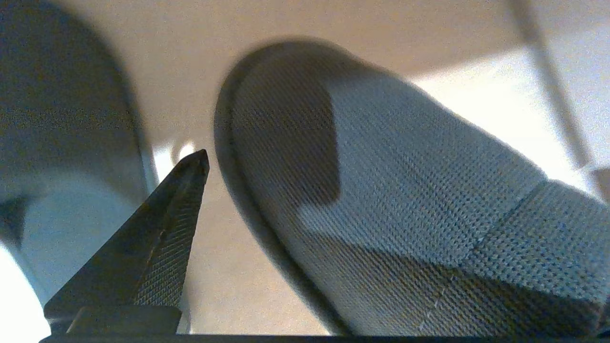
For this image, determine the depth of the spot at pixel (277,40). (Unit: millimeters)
218
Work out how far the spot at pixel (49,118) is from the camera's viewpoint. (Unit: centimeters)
18.1
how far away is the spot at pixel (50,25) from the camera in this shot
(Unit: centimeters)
18.6
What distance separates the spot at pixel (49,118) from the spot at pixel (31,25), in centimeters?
5.7
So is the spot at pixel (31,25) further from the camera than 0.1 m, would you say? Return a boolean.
True
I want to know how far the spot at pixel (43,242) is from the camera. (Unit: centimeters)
17.2
